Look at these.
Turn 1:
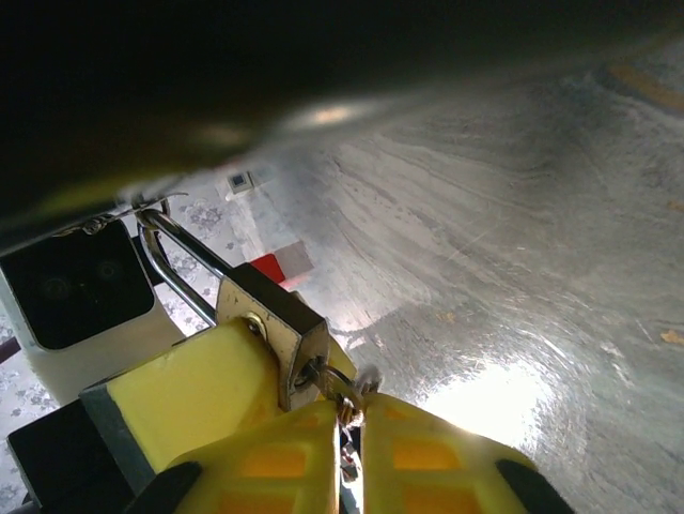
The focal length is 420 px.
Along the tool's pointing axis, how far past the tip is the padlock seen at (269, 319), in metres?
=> 0.006 m
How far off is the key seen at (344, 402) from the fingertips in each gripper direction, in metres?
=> left by 0.001 m, up by 0.008 m, back by 0.004 m
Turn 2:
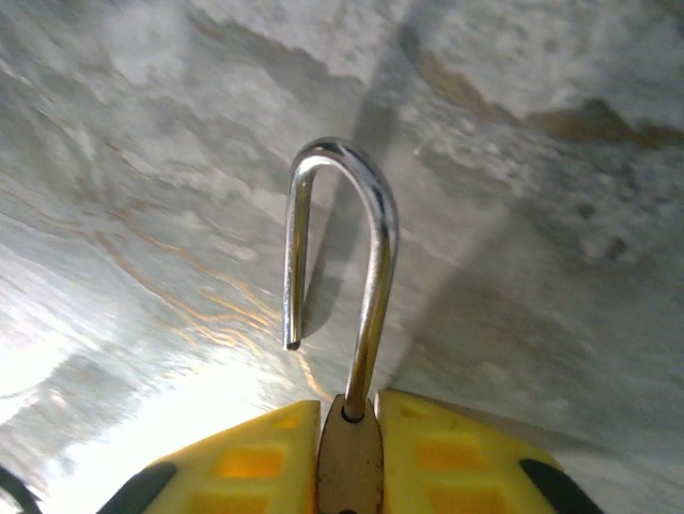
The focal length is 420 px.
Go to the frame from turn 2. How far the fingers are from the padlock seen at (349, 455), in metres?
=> 0.016 m
